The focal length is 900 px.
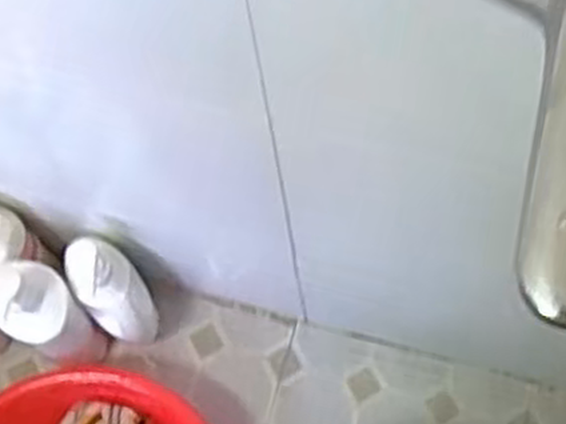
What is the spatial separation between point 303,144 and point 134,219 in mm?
217

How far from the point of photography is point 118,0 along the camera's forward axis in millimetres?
965

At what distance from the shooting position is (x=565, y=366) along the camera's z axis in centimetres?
106.5

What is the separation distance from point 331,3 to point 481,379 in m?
0.49

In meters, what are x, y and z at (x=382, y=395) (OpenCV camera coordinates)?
(0.120, 0.220, 1.075)

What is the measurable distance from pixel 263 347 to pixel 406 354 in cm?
17.4

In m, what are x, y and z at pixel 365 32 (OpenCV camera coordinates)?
(0.096, -0.210, 1.040)

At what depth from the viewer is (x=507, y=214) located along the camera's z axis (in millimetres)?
1070

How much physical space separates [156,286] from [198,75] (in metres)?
0.26

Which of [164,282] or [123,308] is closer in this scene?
[123,308]

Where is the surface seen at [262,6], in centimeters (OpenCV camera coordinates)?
(-2.3, -23.2, 100.7)

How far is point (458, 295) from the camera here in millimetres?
1098

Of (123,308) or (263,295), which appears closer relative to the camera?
(123,308)

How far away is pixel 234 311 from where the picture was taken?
111.2 cm

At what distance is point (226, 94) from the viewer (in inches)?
41.01

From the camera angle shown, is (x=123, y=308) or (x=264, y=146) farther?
(x=264, y=146)

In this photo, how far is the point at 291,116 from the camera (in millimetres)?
1060

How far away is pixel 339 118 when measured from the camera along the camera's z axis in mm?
1070

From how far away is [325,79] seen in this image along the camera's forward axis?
1.05 meters

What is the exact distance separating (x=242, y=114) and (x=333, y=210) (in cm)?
16.2
